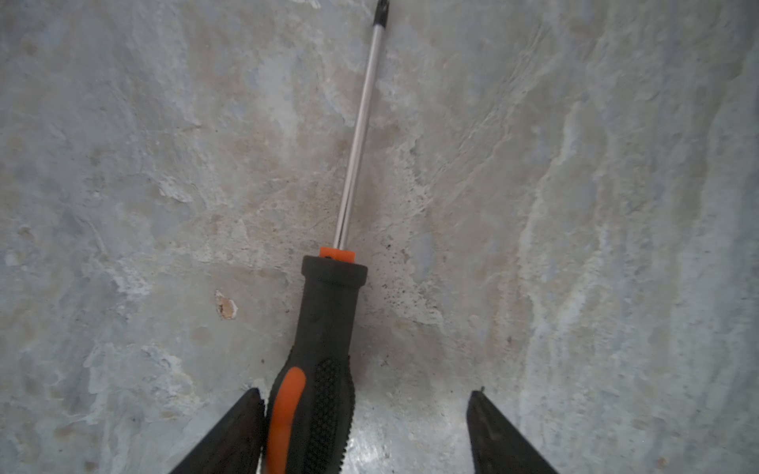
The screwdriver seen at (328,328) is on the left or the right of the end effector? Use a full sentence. To center on the screwdriver seen at (328,328), the arm must translate left.
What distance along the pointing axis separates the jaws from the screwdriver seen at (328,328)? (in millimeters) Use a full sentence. To be level with the screwdriver seen at (328,328), the gripper must still advance 9 mm.
